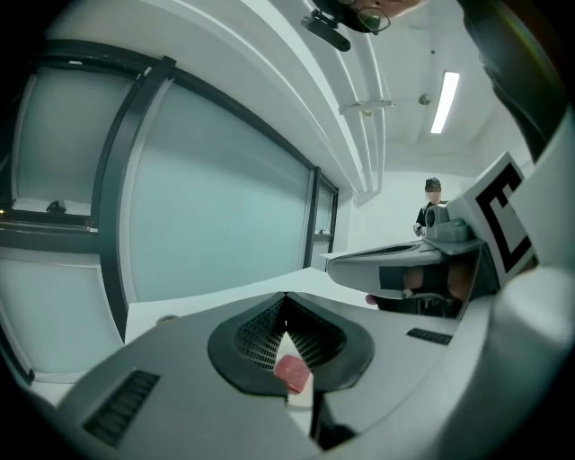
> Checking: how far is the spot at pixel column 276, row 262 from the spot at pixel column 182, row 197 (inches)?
33.7 in
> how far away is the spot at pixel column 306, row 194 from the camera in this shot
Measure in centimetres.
140.3 cm
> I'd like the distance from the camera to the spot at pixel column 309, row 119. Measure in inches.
28.7 in
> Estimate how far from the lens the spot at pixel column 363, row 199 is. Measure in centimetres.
247.6 cm
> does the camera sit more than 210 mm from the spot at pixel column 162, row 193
yes
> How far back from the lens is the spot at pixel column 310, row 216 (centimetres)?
141.3 cm
